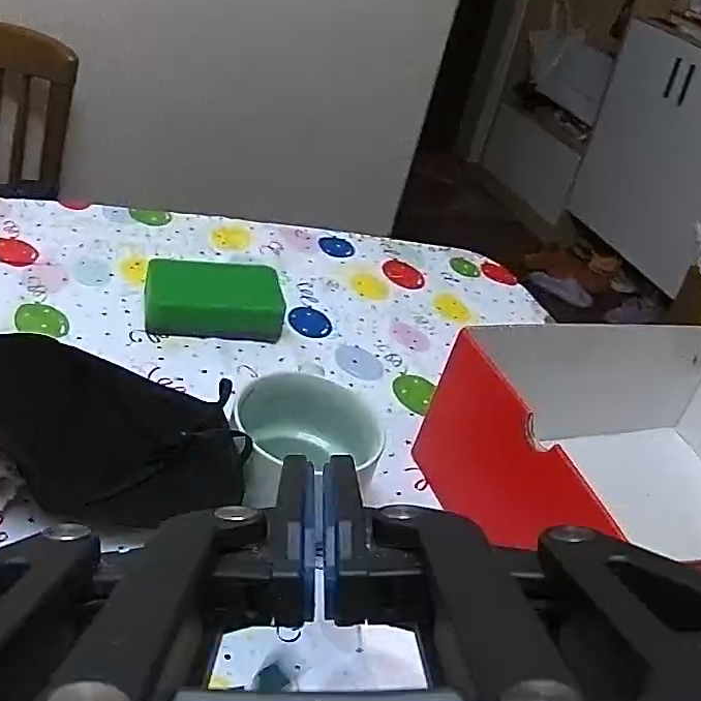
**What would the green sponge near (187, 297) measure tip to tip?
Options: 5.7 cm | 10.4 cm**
10.4 cm

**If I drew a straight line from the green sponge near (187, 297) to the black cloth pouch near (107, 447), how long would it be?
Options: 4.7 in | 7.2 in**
7.2 in

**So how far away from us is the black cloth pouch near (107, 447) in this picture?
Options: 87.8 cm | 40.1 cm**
40.1 cm

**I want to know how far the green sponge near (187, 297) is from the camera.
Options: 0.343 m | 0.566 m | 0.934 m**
0.566 m

